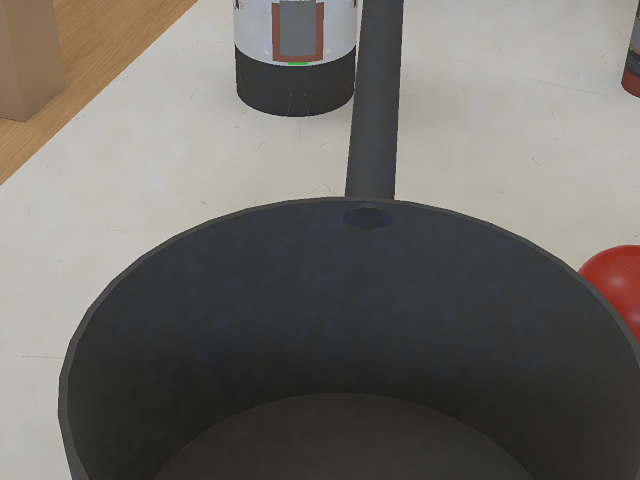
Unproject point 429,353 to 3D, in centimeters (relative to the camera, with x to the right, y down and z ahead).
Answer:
(5.0, 5.2, 45.4)

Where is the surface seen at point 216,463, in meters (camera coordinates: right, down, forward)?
(-0.046, 0.100, 0.443)

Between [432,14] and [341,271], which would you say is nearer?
[341,271]

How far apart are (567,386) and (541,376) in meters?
0.017

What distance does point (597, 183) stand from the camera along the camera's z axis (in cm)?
63.8

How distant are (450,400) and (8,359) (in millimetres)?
223

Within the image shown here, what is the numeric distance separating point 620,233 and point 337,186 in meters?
0.176

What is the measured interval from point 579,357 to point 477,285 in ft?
0.182

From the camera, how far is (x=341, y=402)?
0.474 meters

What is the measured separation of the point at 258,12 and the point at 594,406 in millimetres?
385

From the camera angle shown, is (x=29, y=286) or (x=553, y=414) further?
(x=29, y=286)

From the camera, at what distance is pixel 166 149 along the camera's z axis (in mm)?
664

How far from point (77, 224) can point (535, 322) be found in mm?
305

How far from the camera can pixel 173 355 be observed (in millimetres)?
418

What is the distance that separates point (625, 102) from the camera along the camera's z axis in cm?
72.5

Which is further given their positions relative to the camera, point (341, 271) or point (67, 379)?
point (341, 271)

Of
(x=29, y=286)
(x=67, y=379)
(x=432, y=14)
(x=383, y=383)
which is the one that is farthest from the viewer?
(x=432, y=14)

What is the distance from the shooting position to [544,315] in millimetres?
399

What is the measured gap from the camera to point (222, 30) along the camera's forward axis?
81.4cm

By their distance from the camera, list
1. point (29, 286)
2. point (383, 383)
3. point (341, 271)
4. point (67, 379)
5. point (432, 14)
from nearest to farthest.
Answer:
point (67, 379)
point (341, 271)
point (383, 383)
point (29, 286)
point (432, 14)

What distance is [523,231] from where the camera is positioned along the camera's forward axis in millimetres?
594

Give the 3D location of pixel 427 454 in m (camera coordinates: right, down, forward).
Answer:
(0.049, 0.098, 0.449)

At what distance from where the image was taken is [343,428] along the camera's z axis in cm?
46.1
